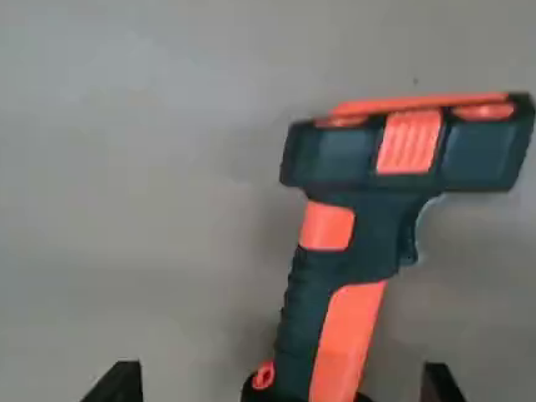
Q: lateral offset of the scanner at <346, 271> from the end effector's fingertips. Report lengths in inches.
For the scanner at <346, 271>: 0.9 inches right.
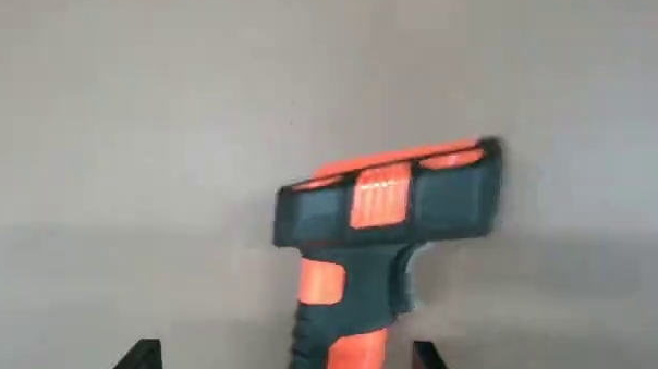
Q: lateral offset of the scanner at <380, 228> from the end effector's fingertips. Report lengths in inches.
For the scanner at <380, 228>: 1.4 inches right.
